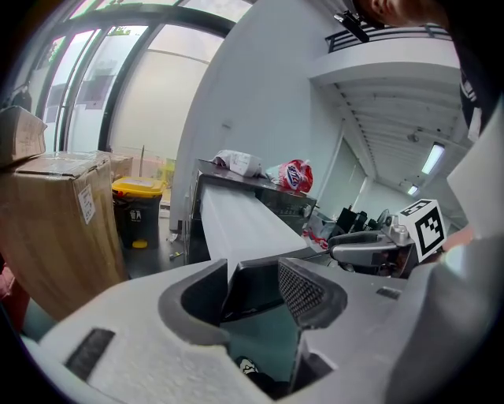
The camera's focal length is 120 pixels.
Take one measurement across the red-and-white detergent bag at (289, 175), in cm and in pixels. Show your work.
Physical size ~ 27.0 cm
Endpoints: (266, 175), (312, 175)
Size in pixels = 312 - 266 = 46 px
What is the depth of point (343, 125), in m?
1.744
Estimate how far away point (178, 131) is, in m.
1.038
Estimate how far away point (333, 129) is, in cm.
168.9
